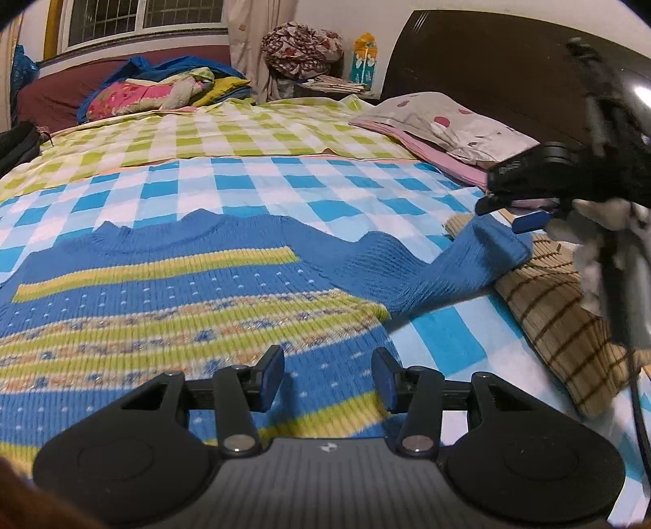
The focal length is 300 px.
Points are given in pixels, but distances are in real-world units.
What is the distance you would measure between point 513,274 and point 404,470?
288mm

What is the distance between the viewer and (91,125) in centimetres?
72.7

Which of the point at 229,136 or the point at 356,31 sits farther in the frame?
the point at 356,31

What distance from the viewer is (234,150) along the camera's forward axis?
52.8 centimetres

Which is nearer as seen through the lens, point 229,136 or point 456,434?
point 456,434

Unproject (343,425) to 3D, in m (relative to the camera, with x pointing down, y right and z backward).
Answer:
(0.082, 0.009, -0.162)

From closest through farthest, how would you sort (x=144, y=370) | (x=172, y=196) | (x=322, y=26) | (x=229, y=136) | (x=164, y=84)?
(x=144, y=370)
(x=172, y=196)
(x=229, y=136)
(x=164, y=84)
(x=322, y=26)

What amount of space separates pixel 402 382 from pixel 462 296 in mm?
191

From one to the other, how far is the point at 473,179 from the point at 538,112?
0.508 m

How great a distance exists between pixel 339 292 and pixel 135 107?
1.596 metres

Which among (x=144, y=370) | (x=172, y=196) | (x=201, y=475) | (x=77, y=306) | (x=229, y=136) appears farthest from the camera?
(x=229, y=136)

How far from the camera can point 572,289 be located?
0.229m

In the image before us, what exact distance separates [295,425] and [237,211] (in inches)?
10.37

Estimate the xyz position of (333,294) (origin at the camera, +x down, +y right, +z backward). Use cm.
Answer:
(0.9, 0.4, -23.4)

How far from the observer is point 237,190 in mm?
390

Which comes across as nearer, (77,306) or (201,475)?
(201,475)

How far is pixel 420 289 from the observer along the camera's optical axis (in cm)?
23.3

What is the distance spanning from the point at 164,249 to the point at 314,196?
0.744 ft

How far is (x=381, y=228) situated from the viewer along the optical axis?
35.1cm

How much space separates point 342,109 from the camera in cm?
114.3

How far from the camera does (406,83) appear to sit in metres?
1.135

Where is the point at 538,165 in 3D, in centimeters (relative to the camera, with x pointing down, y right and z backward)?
(-8.1, 14.4, -16.1)

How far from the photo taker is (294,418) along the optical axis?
0.524 feet
